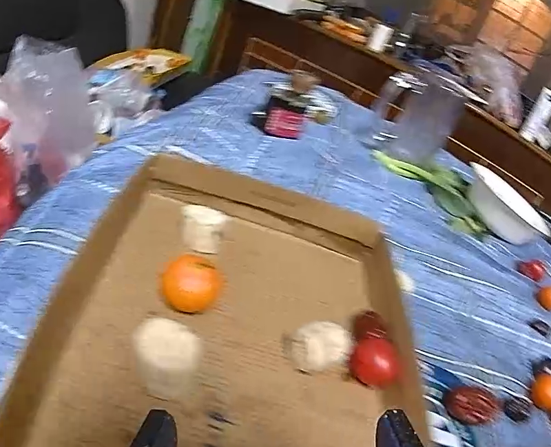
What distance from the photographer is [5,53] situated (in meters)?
0.84

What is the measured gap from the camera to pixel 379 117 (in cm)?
58.1

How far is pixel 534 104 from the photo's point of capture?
3.305 feet

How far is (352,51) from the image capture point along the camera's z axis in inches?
44.29

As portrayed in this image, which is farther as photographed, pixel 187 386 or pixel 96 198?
pixel 96 198

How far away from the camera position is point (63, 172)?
0.71 metres

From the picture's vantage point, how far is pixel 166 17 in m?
1.39

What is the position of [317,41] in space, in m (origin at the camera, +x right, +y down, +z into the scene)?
(0.118, -0.542, 1.164)

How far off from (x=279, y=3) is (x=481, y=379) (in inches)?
44.96

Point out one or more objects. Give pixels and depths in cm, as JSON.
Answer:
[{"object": "shiny red fruit", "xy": [374, 362], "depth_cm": 24.6}, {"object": "cardboard box", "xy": [114, 285], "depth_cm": 25.3}]

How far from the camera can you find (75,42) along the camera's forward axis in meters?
1.04

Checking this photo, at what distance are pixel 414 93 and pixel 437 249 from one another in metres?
0.24

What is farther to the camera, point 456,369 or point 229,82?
point 229,82

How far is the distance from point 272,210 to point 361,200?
0.14m

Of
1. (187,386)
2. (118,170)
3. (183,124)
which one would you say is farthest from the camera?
(183,124)

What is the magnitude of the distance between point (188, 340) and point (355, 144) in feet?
1.57

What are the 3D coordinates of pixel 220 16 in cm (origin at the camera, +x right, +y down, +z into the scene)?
(-17.8, -70.3, 129.0)

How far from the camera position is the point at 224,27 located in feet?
4.26
